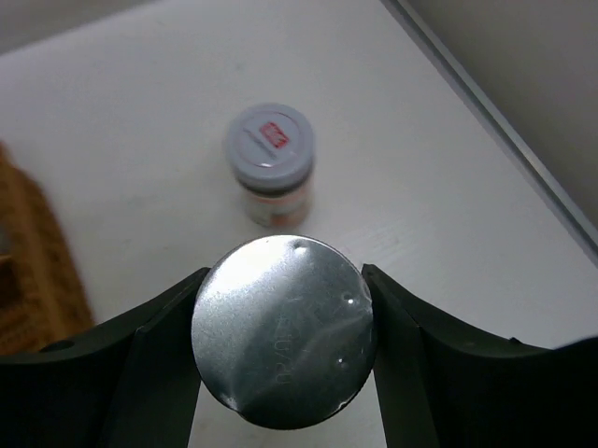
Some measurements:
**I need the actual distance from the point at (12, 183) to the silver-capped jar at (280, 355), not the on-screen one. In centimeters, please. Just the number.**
30

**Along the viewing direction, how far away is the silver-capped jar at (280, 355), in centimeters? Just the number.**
10

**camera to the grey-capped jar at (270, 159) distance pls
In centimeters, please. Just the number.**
24

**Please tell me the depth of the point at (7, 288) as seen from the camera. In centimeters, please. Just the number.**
28

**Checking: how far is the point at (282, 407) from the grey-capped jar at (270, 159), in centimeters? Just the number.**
17

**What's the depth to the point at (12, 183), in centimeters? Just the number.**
29

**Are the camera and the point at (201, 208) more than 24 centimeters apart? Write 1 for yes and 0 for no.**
1

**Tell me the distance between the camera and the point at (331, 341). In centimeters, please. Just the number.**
10

